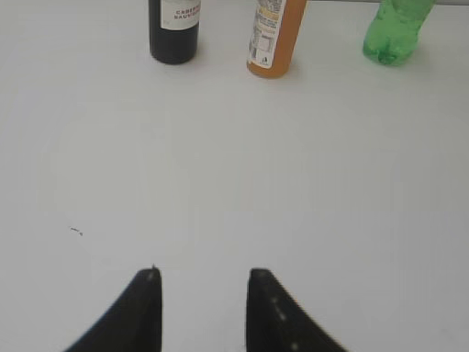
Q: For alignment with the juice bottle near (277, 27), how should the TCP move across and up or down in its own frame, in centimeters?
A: It's 8.0 cm to the right and 6.0 cm up.
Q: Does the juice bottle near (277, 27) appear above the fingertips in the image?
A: Yes.
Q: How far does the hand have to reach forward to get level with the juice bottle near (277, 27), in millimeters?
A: About 405 mm along the axis.
